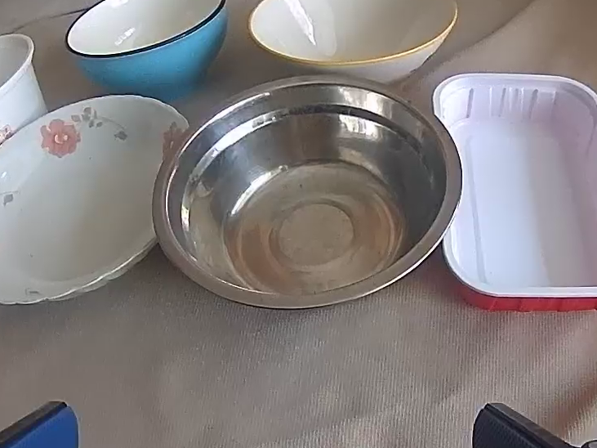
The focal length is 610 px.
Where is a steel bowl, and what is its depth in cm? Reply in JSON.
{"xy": [314, 193], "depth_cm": 40.0}
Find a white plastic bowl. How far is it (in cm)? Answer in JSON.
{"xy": [363, 23], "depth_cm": 47.0}
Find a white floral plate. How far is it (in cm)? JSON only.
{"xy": [55, 215], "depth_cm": 43.2}
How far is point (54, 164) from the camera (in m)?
0.46
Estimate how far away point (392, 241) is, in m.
0.36
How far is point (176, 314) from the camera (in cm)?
36.7
